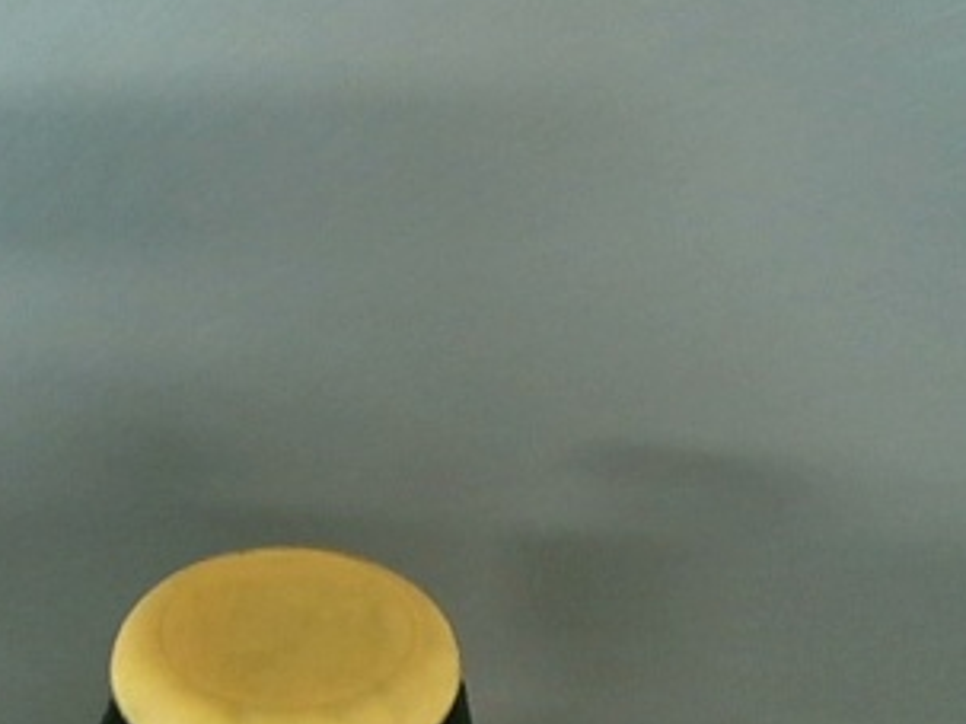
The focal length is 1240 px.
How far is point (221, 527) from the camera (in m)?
0.252
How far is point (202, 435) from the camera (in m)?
0.249
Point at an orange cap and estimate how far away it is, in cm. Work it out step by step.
Pixel: (285, 661)
Edge pixels: (109, 664), (460, 664)
Apparent span = 460 - 109 = 351 px
True span: about 4.0 cm
Depth = focal length * true span / apparent span = 1240 * 4.0 / 351 = 14.1 cm
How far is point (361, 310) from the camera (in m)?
0.236
